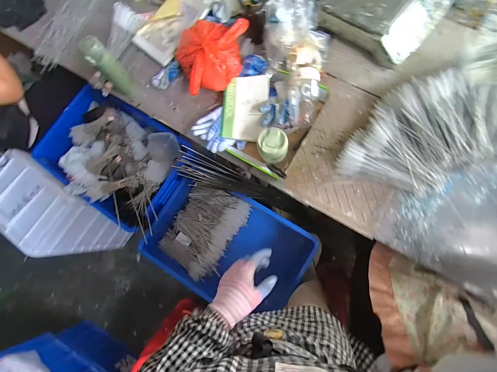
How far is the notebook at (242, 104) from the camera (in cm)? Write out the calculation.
Endpoints: (248, 76), (241, 140)
Physical size ~ 19.9 cm
Apparent size = sqrt((248 - 241)**2 + (140 - 76)**2) = 64 px
Focal length ~ 250 px
Depth = focal length * physical size / apparent size = 250 * 19.9 / 64 = 77.7 cm
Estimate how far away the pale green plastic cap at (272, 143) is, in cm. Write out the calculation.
Endpoints: (272, 126), (272, 164)
Physical size ~ 10.4 cm
Apparent size = 164 - 126 = 38 px
Depth = focal length * physical size / apparent size = 250 * 10.4 / 38 = 68.4 cm
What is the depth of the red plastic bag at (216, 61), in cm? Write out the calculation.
Endpoints: (197, 21), (197, 94)
Physical size ~ 22.5 cm
Apparent size = 94 - 21 = 73 px
Depth = focal length * physical size / apparent size = 250 * 22.5 / 73 = 77.1 cm
